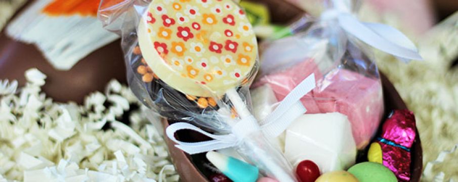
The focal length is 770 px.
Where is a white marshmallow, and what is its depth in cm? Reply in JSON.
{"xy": [321, 141], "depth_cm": 32.5}
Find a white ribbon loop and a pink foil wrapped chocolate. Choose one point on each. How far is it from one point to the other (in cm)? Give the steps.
White ribbon loop: at (248, 123), depth: about 32.4 cm
Pink foil wrapped chocolate: at (400, 128), depth: about 33.6 cm
Gap in the image plane: about 6.7 cm
Depth gap = 33.6 - 32.4 = 1.2 cm
Distance = sqrt(gap in the image plane^2 + depth gap^2) = sqrt(6.7^2 + 1.2^2) = 6.8 cm
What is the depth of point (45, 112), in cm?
37.2
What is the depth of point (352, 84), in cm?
35.4
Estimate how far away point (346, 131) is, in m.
0.328
